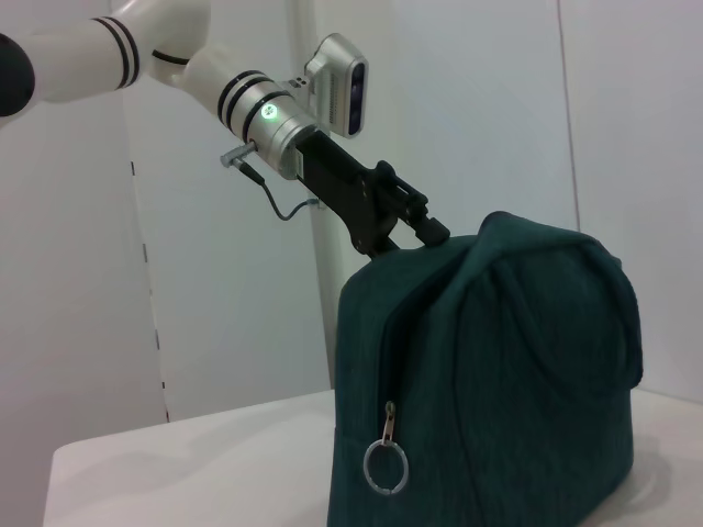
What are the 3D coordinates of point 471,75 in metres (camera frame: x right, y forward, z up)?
(0.145, 0.863, 0.247)

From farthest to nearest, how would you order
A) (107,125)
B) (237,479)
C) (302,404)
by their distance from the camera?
(107,125) → (302,404) → (237,479)

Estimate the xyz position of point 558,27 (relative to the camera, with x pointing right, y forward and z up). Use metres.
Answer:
(0.215, 0.723, 0.256)

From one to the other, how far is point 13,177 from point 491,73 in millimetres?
1008

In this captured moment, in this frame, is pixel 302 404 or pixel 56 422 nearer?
pixel 302 404

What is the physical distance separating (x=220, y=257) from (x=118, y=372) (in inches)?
13.21

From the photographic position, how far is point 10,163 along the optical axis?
1.35m

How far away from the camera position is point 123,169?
4.607 ft

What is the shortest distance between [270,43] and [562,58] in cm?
81.1

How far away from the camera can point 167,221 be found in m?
1.43

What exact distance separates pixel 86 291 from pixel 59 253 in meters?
0.10

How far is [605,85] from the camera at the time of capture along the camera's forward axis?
68.1 centimetres

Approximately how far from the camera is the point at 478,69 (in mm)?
850

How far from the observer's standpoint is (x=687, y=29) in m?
0.59

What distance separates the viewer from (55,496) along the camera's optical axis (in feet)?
2.06

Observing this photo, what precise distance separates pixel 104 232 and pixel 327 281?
49.1 centimetres

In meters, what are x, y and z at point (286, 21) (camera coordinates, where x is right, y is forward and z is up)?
(-0.154, 1.412, 0.516)

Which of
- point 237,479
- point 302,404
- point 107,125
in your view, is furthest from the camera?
point 107,125

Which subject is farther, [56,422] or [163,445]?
[56,422]

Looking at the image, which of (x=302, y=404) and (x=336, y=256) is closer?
(x=302, y=404)

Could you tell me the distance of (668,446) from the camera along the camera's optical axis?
0.57 m

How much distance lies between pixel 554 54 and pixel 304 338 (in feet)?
3.13

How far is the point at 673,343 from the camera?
665mm
